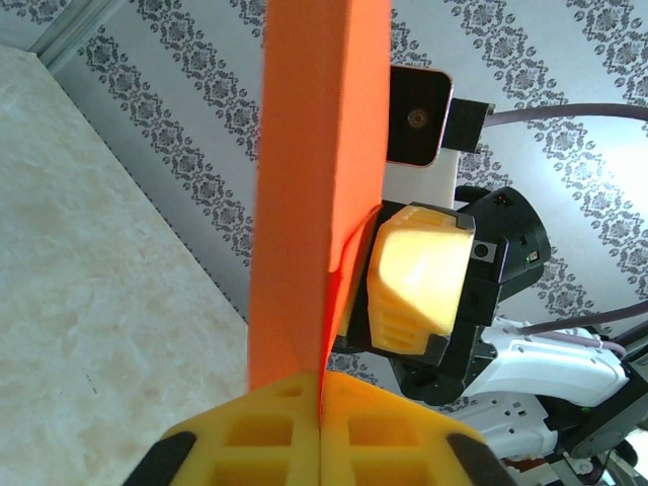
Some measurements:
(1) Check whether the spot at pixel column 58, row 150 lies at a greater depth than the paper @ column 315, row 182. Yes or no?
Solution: yes
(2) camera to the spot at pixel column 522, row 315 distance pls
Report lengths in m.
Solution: 0.679
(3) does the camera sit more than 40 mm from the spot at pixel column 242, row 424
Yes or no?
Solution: yes
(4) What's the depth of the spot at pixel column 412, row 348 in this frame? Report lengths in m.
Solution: 0.136
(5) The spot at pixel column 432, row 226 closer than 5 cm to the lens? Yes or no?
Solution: no
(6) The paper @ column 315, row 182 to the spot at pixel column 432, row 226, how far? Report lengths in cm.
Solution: 4.7
